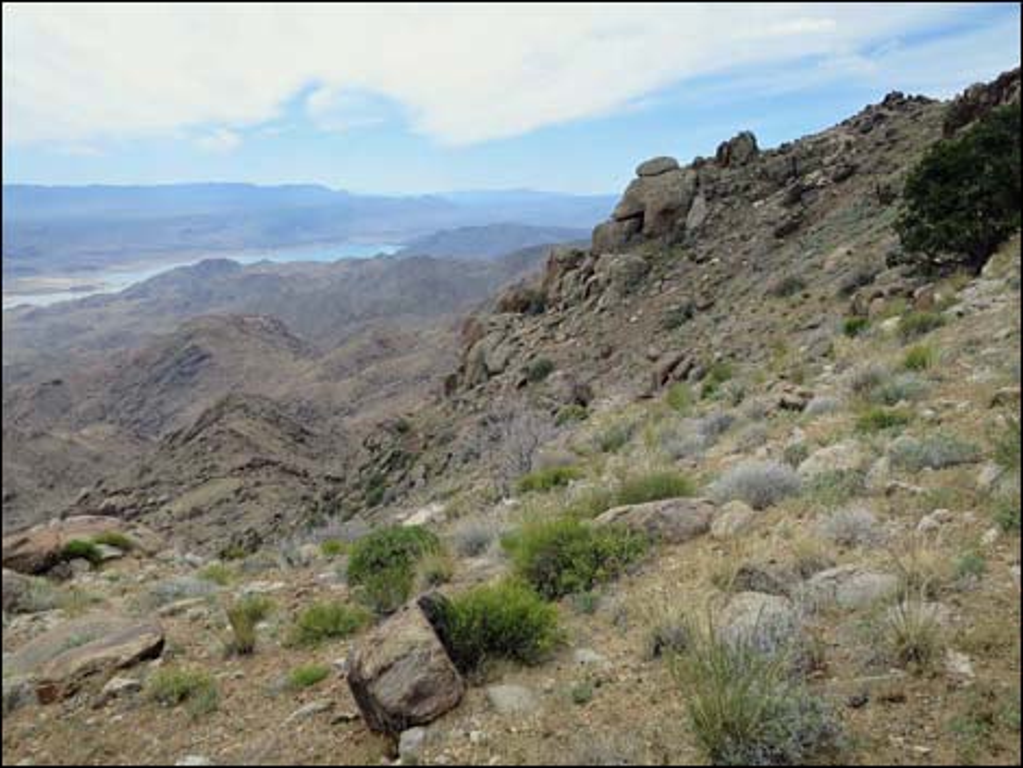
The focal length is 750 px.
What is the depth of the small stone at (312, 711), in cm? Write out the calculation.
Edge pixels: (286, 719), (334, 702)
Real size ≈ 31.2 cm
Size in pixels = sqrt((334 - 286)^2 + (719 - 702)^2) = 51 px
Depth = focal length * real size / size in pixels = 750 * 31.2 / 51 = 458.8 cm
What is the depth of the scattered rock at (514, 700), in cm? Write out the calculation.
Edge pixels: (487, 698), (535, 698)
Real size ≈ 28.9 cm
Size in pixels = 535 - 487 = 48 px
Depth = focal length * real size / size in pixels = 750 * 28.9 / 48 = 451.6 cm
